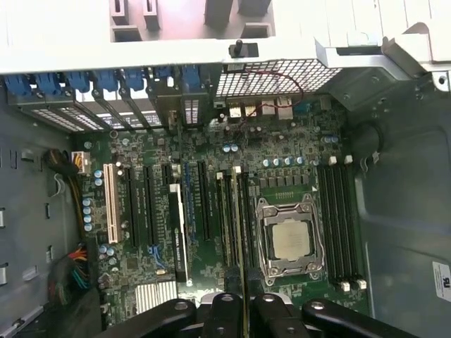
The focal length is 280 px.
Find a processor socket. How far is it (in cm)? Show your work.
Pixel: (290, 244)
Edge pixels: (283, 205), (294, 274)
Apparent size = sqrt((294 - 283)**2 + (274 - 205)**2) = 70 px
Real size ~ 8.2 cm
Depth = focal length * real size / apparent size = 280 * 8.2 / 70 = 32.8 cm
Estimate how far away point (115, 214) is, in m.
0.301
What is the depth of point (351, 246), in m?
0.337
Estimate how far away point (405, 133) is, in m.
0.260
